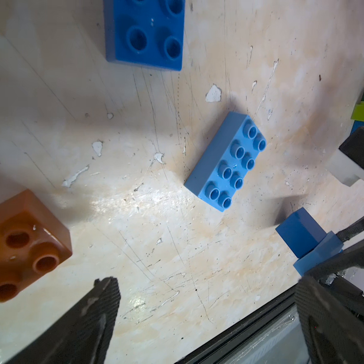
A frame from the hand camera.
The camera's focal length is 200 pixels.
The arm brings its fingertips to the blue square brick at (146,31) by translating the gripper 24mm to the left, 99mm up and 37mm forward.
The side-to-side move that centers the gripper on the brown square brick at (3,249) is 82mm to the left.
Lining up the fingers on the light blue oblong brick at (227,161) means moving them 16mm to the right and 32mm up.
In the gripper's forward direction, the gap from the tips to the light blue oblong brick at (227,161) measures 68mm.
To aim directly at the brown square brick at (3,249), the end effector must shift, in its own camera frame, up.
